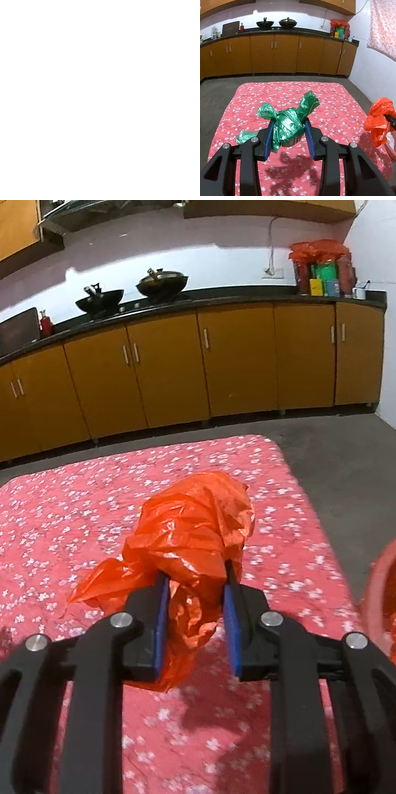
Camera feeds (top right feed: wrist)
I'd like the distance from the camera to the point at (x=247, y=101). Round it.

Approx. 13 inches.

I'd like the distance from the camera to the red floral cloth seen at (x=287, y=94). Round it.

Approx. 15 inches.

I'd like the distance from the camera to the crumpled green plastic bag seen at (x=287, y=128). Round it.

Approx. 4 inches.

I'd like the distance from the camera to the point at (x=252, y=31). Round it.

Approx. 57 inches.

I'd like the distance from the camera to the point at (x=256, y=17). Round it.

Approx. 51 inches.

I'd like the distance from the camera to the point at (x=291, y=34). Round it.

Approx. 49 inches.

